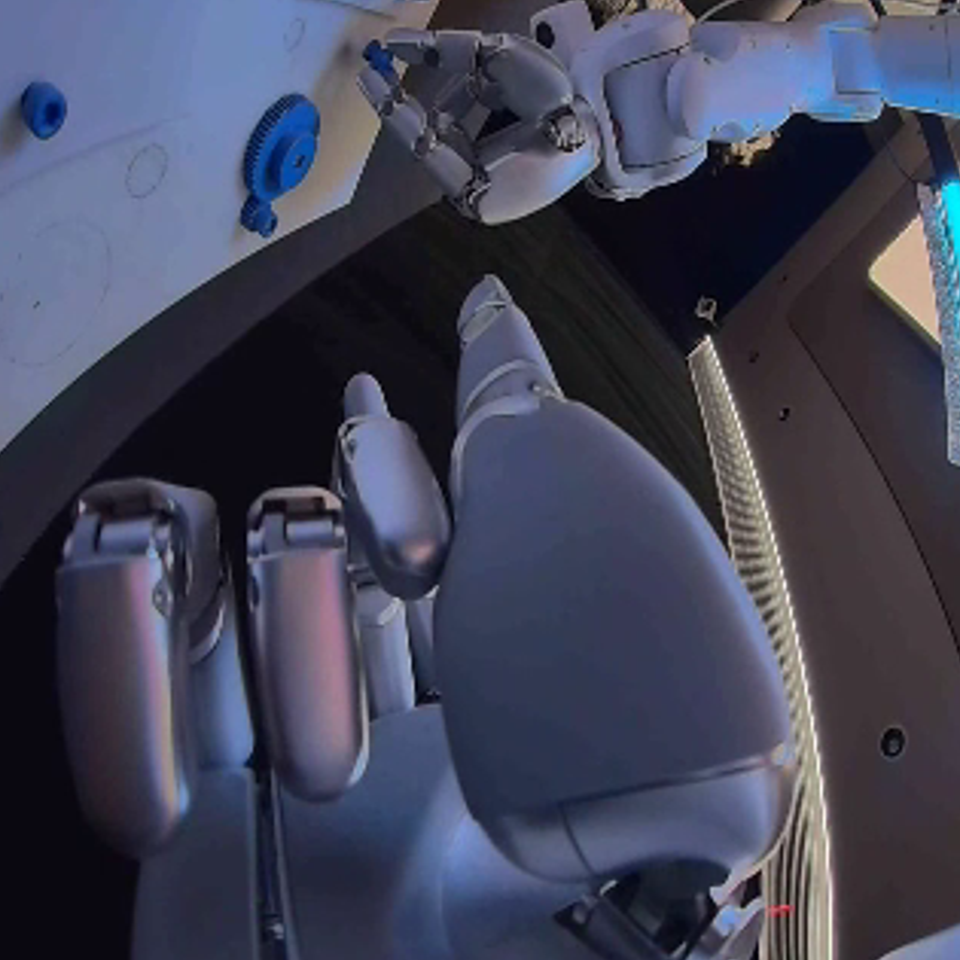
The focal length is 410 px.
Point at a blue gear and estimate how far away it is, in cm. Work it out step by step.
Location: (278, 156)
Edges: (244, 223), (307, 98)
Size in the image = √((307 - 244)² + (223 - 98)²) = 140 px
Physical size ≈ 7.8 cm
Depth = focal length × physical size / size in the image = 410 × 7.8 / 140 = 22.8 cm
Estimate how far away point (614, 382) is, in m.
1.63
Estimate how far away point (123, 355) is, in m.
0.20
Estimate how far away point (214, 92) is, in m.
0.15
